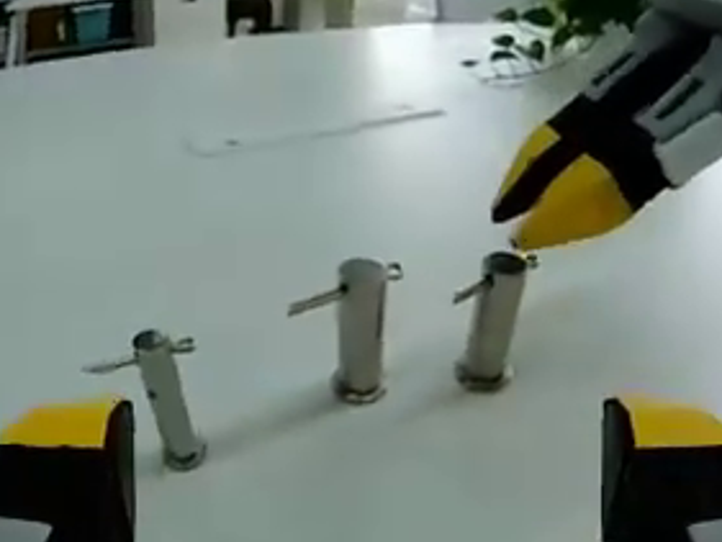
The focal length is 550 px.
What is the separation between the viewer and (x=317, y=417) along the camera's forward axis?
23.3 cm

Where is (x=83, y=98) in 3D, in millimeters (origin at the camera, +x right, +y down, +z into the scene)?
(-376, -218, 636)

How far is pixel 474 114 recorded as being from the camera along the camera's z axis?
62.7 cm

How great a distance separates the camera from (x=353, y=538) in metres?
0.182

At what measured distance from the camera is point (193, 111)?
0.591 meters

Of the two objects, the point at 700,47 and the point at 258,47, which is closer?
the point at 700,47

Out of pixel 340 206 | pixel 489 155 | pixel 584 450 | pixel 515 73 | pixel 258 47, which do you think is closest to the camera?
pixel 584 450

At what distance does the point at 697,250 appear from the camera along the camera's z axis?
35.7 centimetres

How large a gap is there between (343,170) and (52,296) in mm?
266

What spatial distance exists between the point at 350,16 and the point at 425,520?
133.06 inches

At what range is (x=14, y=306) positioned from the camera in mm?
273

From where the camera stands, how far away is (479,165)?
0.484 meters

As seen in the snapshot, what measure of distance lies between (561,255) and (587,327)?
0.260ft

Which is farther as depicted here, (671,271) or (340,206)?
(340,206)

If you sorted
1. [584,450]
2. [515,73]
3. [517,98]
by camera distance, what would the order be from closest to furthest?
[584,450] < [517,98] < [515,73]

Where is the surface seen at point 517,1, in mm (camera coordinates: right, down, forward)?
(567, -937, 1697)

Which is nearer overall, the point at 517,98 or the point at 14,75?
the point at 517,98

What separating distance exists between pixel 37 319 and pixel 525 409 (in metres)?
0.258

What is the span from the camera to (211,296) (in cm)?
30.2

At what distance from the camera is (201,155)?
480mm

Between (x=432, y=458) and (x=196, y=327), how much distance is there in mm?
140

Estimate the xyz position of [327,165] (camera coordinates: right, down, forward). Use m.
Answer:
(-0.029, -0.092, 0.471)

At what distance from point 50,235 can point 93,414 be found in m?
0.302
